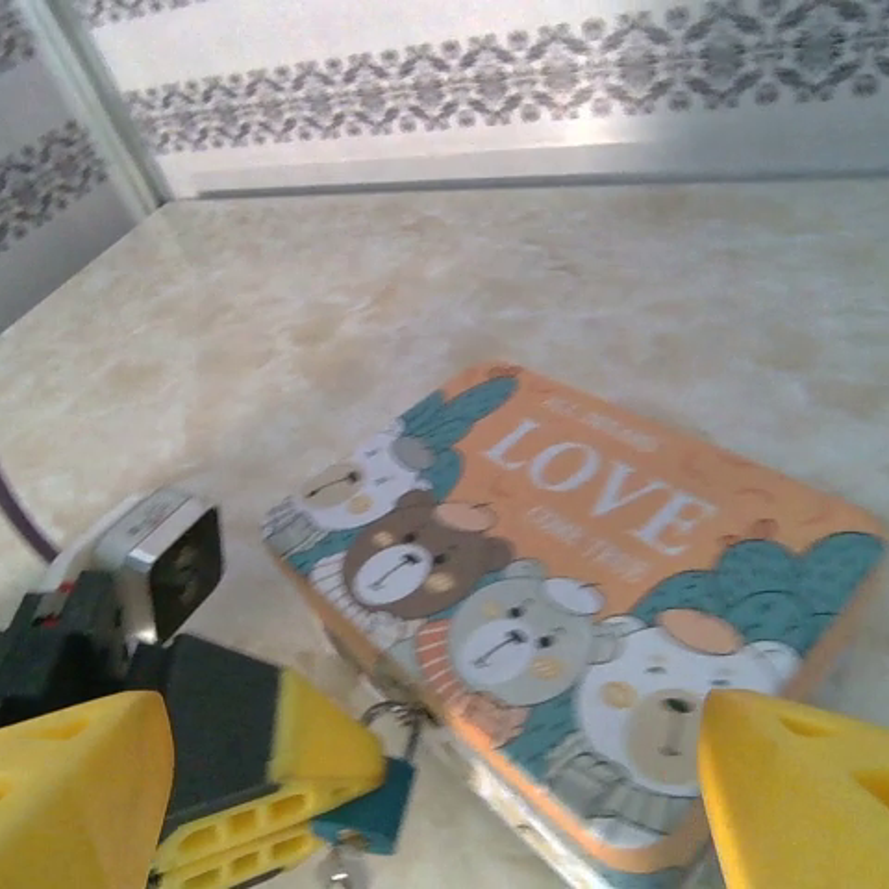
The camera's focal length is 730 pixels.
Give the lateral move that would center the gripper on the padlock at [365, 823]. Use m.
Left 0.018 m
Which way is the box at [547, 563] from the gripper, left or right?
Right
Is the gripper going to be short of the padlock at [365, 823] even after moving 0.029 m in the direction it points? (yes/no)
Yes
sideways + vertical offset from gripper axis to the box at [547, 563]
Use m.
Right 0.037 m, down 0.062 m
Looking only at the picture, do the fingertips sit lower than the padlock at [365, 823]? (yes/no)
No
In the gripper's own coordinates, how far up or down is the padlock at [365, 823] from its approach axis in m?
Down 0.109 m
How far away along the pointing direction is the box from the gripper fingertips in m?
0.126 m
